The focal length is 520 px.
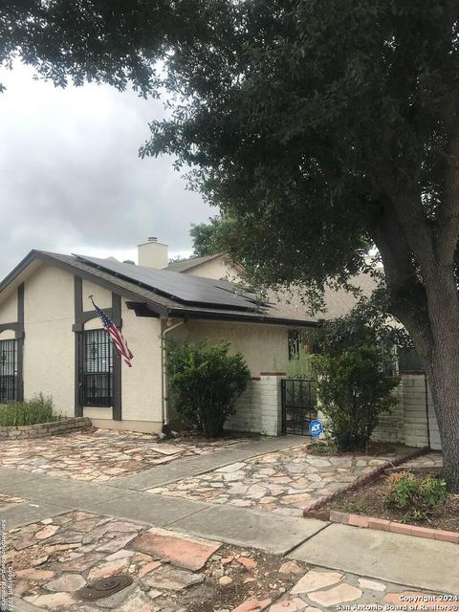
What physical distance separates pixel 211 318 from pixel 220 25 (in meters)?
6.76

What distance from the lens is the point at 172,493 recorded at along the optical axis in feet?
21.1

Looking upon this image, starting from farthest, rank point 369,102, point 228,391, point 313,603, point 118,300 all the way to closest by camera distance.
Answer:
point 118,300 > point 228,391 > point 369,102 > point 313,603

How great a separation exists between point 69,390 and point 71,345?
3.73 ft

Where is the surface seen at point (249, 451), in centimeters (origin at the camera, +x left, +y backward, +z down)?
(-33, -884, 249)

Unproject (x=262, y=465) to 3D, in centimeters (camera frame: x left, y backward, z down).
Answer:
(-50, -780, 239)

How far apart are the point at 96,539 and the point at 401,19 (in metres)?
5.65

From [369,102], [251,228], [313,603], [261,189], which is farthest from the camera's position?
[251,228]

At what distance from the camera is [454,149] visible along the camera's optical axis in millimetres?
5680

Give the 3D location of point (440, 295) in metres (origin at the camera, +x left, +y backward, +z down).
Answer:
(-2.33, -5.73, -0.12)

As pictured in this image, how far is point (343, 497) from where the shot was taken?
5793 mm

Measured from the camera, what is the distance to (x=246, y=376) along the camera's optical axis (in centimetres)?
1037

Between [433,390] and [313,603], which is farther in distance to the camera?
[433,390]

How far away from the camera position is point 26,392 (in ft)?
46.6

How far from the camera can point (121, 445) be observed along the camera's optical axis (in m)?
10.1

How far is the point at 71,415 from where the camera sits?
13039 millimetres

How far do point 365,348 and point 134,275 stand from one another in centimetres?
681

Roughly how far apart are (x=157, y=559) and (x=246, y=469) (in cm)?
331

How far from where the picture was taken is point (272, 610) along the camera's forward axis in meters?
3.51

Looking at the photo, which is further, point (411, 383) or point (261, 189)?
point (411, 383)

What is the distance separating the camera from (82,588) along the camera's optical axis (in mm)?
3980

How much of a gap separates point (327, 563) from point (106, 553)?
1.92m

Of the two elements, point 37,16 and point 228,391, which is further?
point 228,391
